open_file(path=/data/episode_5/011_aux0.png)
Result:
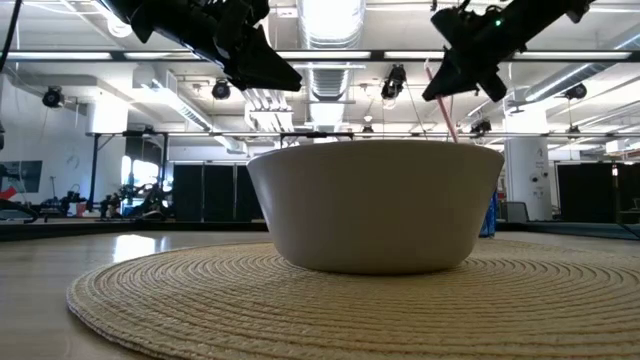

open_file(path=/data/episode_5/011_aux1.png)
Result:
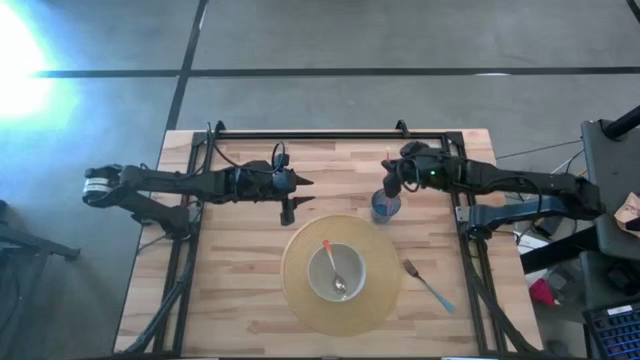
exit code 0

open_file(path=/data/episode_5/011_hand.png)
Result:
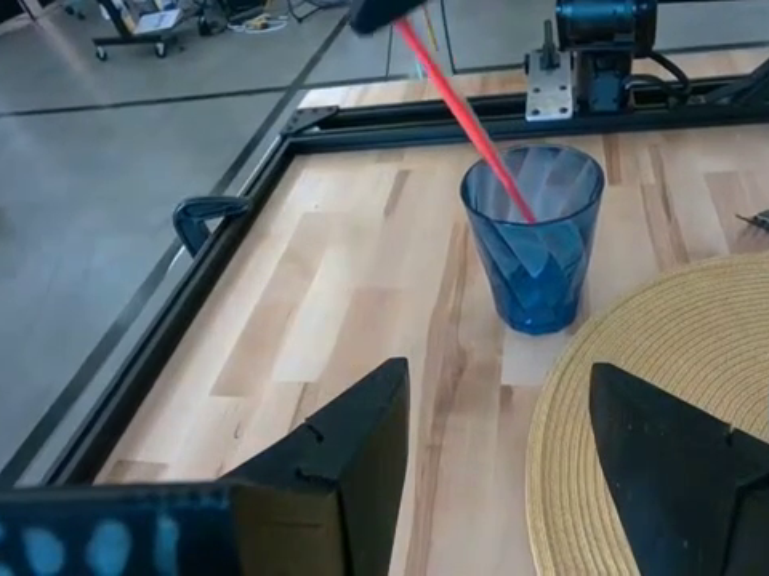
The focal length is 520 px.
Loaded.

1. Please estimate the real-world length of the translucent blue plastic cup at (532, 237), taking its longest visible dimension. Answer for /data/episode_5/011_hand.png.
12.9 centimetres.
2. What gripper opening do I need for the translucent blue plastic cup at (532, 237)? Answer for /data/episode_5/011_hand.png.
7.7 centimetres.
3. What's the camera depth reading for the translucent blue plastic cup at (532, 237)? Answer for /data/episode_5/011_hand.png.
30.9 centimetres.
